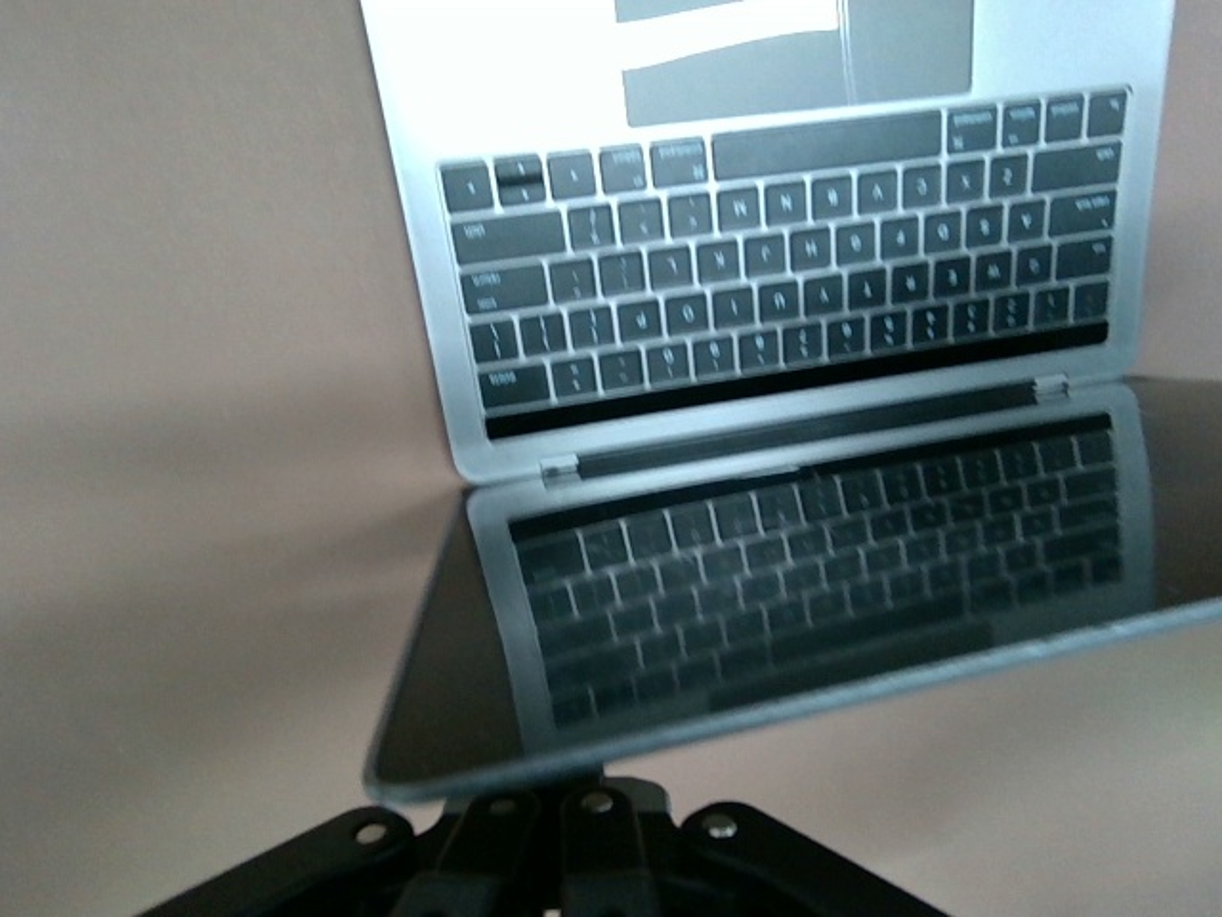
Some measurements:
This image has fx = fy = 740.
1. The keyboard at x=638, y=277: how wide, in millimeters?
100 millimeters
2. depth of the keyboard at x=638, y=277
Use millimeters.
282 millimeters
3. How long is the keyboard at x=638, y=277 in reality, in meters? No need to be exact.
0.27 meters
